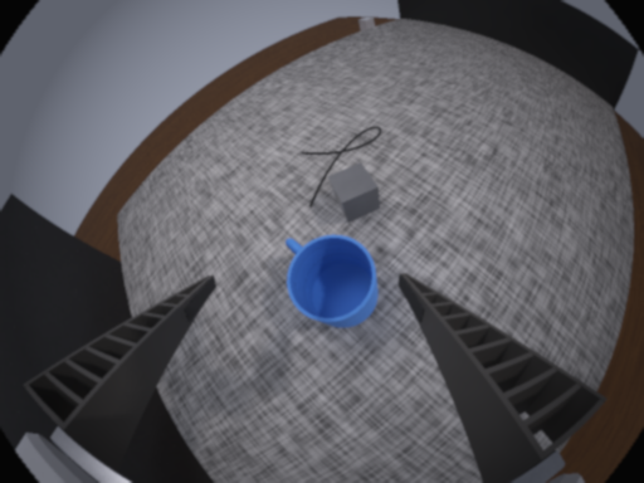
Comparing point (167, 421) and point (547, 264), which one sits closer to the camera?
point (547, 264)

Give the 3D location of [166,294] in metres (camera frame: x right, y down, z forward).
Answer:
(-0.275, 0.095, 0.337)

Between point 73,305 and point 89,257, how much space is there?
23.3 centimetres

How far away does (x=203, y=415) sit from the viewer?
23.3cm

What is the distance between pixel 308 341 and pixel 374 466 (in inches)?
6.91

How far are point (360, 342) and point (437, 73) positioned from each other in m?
0.62

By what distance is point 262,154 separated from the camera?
419mm

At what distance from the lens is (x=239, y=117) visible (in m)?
0.52

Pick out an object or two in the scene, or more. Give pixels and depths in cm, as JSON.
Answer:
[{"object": "mug", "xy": [332, 281], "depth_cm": 27.2}, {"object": "cube", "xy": [355, 191], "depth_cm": 26.6}]

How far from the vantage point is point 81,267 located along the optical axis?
41.0cm

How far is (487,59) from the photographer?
427mm

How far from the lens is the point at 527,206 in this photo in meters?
0.24

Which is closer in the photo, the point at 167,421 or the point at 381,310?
the point at 381,310

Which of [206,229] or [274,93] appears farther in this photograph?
[274,93]

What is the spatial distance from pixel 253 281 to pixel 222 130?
0.44m

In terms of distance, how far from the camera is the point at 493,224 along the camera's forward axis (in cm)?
24.8

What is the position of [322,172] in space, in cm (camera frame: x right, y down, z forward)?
(0.1, -10.9, 35.5)

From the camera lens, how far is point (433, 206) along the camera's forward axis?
0.28m
